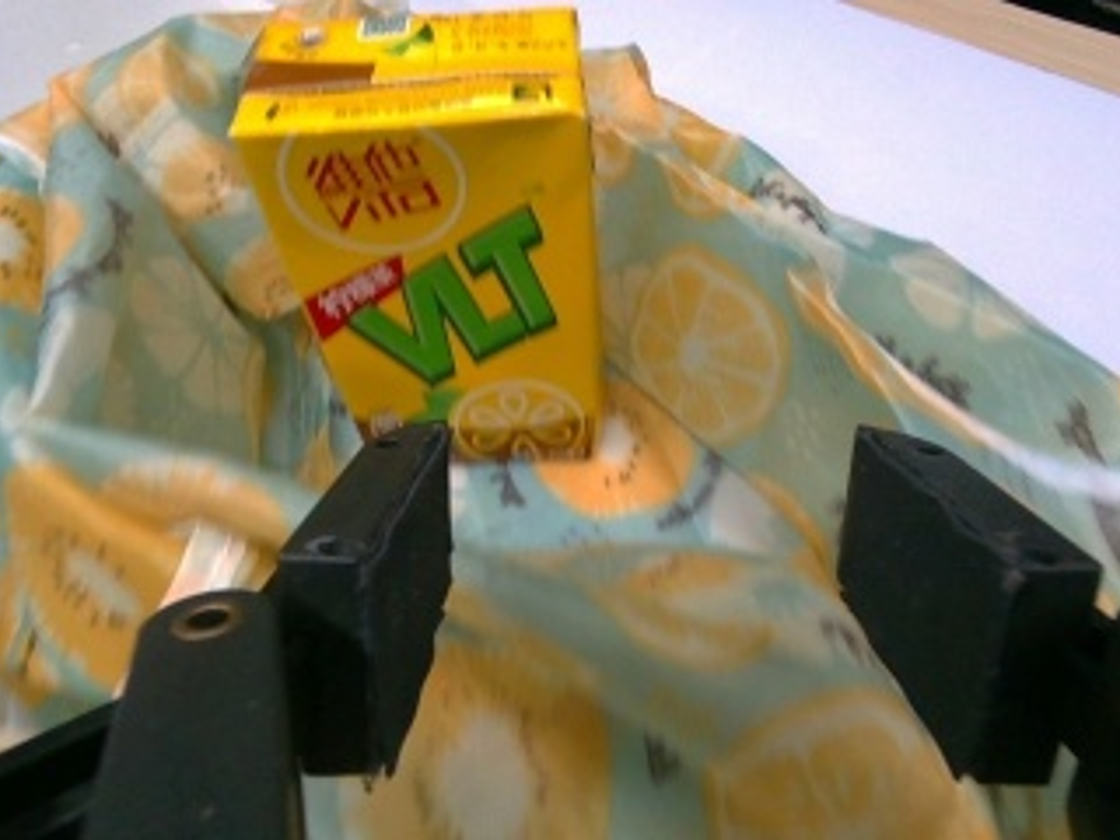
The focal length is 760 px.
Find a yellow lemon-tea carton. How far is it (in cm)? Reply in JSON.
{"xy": [432, 218], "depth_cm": 14.9}
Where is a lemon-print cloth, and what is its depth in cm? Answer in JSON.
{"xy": [743, 351], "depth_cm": 17.9}
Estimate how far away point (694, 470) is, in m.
0.206
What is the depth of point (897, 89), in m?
0.323
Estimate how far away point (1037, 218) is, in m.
0.269
